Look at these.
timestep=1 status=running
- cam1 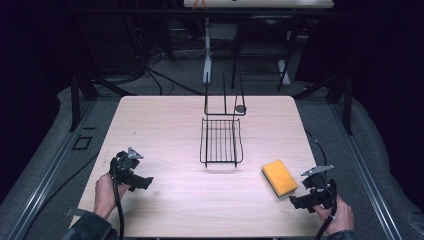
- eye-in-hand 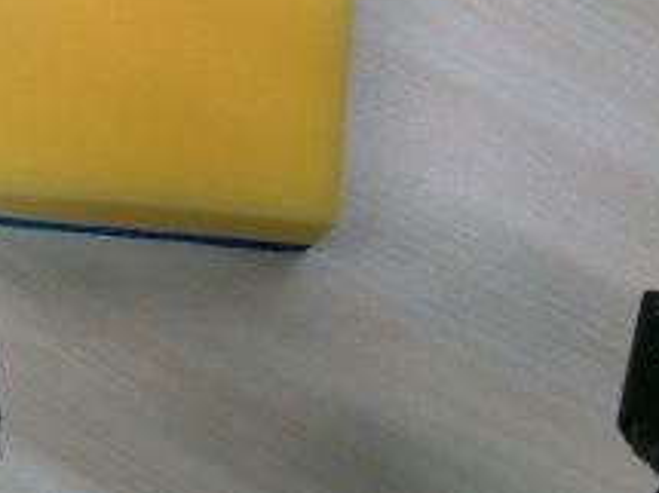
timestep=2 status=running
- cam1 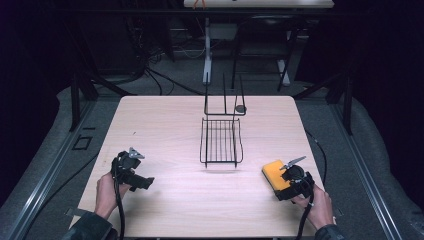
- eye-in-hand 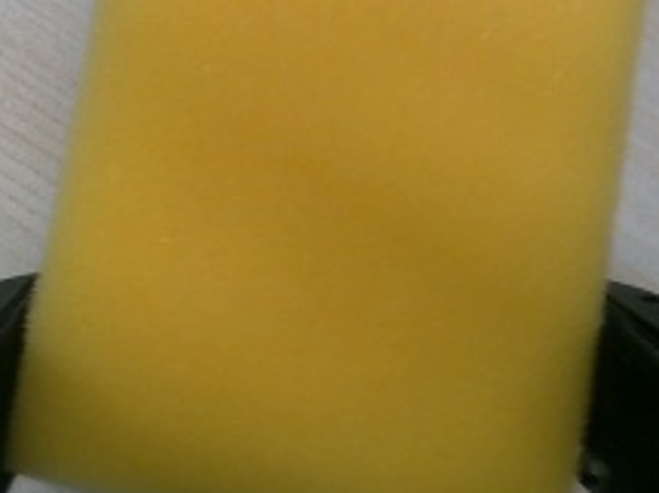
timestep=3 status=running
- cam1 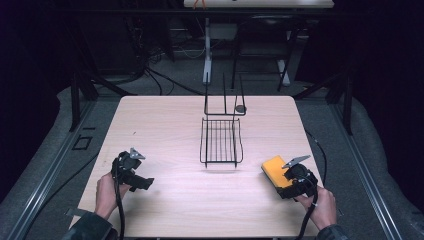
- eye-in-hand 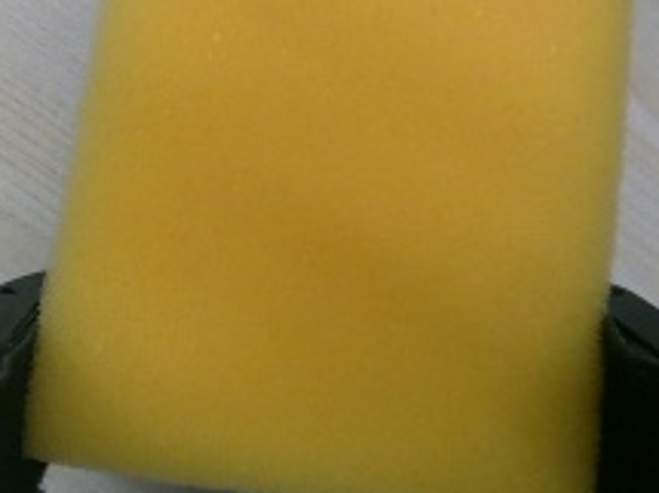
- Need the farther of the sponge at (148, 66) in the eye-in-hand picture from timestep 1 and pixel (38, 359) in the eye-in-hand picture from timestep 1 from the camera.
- Out of the sponge at (148, 66) in the eye-in-hand picture from timestep 1 and pixel (38, 359) in the eye-in-hand picture from timestep 1, the one further from the camera is pixel (38, 359) in the eye-in-hand picture from timestep 1.
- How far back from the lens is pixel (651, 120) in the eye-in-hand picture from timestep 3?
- Pixel (651, 120) in the eye-in-hand picture from timestep 3 has a depth from the camera of 0.164 meters.
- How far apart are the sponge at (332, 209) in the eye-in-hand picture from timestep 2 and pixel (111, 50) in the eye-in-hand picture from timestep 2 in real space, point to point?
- Between the sponge at (332, 209) in the eye-in-hand picture from timestep 2 and pixel (111, 50) in the eye-in-hand picture from timestep 2, the distance is 0.032 meters.
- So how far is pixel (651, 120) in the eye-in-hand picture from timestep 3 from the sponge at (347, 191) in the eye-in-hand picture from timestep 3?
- The actual distance between pixel (651, 120) in the eye-in-hand picture from timestep 3 and the sponge at (347, 191) in the eye-in-hand picture from timestep 3 is close to 0.111 meters.
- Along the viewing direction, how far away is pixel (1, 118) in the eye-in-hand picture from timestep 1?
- Pixel (1, 118) in the eye-in-hand picture from timestep 1 sits 0.099 meters from the camera.
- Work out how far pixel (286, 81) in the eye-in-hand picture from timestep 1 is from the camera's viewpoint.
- The distance from the camera to pixel (286, 81) in the eye-in-hand picture from timestep 1 is 0.108 meters.
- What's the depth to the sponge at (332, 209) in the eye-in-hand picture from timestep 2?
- The sponge at (332, 209) in the eye-in-hand picture from timestep 2 sits 0.077 meters from the camera.
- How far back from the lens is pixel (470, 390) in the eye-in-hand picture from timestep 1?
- The camera is separated from pixel (470, 390) in the eye-in-hand picture from timestep 1 by 0.143 meters.
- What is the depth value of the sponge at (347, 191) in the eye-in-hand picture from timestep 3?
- The camera depth at the sponge at (347, 191) in the eye-in-hand picture from timestep 3 is 0.081 meters.
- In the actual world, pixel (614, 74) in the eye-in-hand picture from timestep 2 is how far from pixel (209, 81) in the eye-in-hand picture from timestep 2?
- distance from pixel (614, 74) in the eye-in-hand picture from timestep 2 to pixel (209, 81) in the eye-in-hand picture from timestep 2 is roughly 0.048 meters
